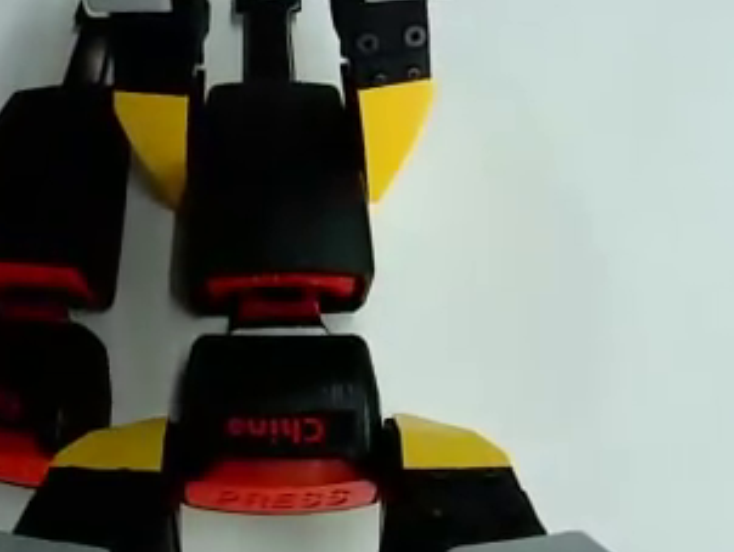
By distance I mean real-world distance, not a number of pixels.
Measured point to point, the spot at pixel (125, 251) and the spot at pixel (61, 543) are 0.111 m apart.
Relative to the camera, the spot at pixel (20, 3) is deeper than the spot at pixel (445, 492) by 0.100 m.
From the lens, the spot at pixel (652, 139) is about 0.228 m away.
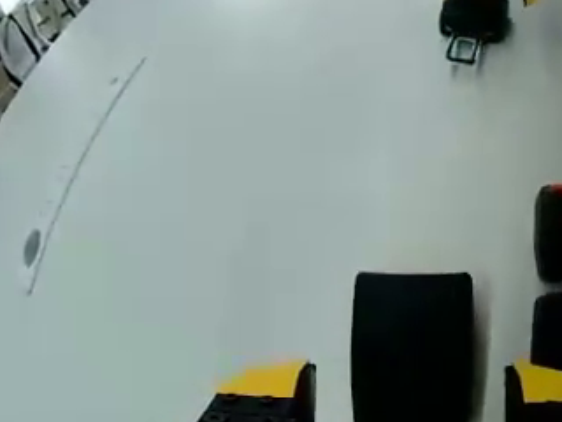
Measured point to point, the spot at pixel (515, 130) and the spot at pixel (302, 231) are 0.137 m apart.
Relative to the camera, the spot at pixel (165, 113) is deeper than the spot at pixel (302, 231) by 0.111 m.
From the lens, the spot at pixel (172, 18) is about 0.432 m away.
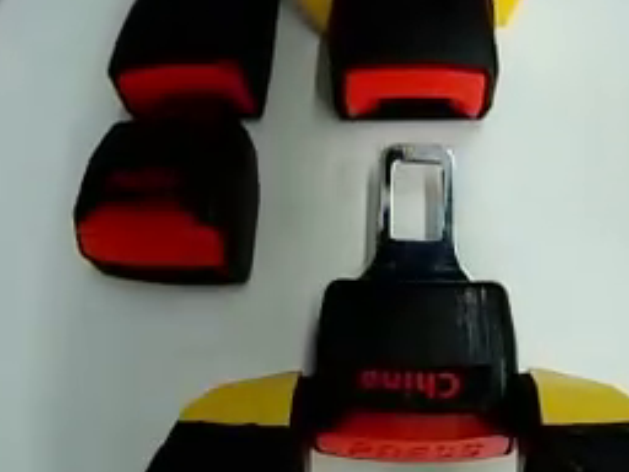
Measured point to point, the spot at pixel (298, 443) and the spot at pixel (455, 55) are 0.115 m apart.
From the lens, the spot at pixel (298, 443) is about 0.092 m away.
